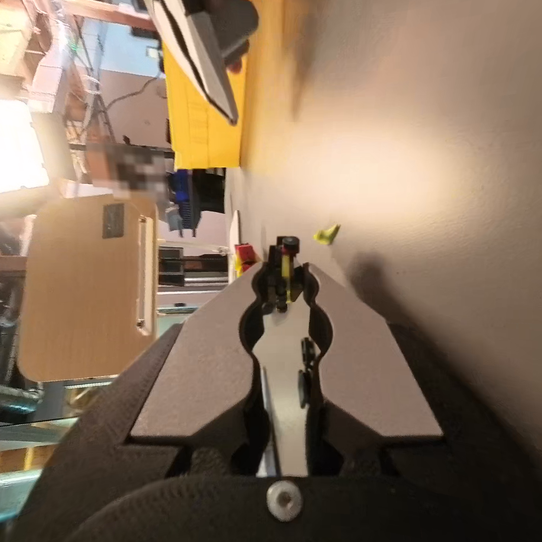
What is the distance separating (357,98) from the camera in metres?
0.132

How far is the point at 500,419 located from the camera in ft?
0.206

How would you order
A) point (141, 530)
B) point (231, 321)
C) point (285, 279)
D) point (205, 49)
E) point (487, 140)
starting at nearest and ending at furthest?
point (141, 530), point (487, 140), point (231, 321), point (285, 279), point (205, 49)

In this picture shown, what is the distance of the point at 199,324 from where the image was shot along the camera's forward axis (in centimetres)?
9.5

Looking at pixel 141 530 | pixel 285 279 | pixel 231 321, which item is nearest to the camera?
pixel 141 530

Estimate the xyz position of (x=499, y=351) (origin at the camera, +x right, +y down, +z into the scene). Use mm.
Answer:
(52, 19, 64)

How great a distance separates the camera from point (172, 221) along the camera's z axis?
108.85 inches

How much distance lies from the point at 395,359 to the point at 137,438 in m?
0.066

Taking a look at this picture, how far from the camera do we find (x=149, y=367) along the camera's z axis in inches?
3.13

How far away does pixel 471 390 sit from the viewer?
71mm

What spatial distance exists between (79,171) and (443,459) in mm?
6247

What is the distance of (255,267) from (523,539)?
107 mm

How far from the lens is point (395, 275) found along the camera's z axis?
102 millimetres

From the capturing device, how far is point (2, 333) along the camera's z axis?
305.8 centimetres

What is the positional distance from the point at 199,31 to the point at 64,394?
4339 millimetres

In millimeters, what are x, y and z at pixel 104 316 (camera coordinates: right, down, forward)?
(-288, 84, 533)

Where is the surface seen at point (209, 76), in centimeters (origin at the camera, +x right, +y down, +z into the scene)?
(-4.4, -14.0, 23.7)

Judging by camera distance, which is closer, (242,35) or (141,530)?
(141,530)

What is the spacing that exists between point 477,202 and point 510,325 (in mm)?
30

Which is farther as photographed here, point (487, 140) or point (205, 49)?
point (205, 49)

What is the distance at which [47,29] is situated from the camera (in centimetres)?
497.4

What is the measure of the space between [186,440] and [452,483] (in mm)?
53

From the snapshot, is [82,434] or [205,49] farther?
[205,49]
